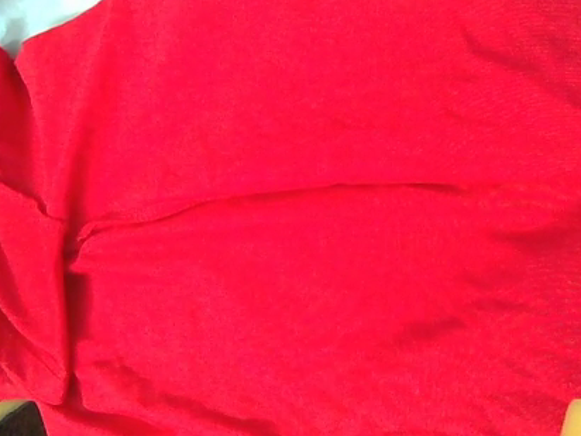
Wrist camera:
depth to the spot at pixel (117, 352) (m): 0.31
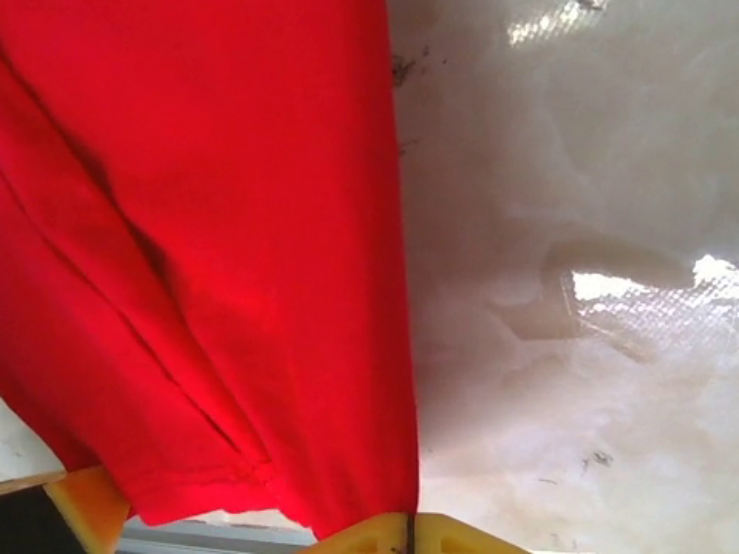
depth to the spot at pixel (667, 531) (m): 0.14
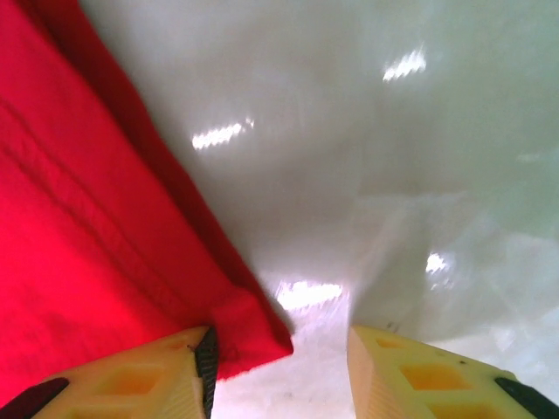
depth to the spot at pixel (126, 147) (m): 0.07
